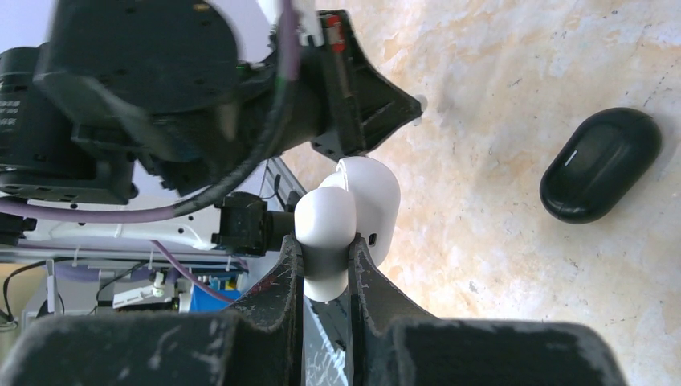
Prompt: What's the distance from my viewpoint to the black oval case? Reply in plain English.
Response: Approximately 17.5 cm.

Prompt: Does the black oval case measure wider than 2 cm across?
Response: yes

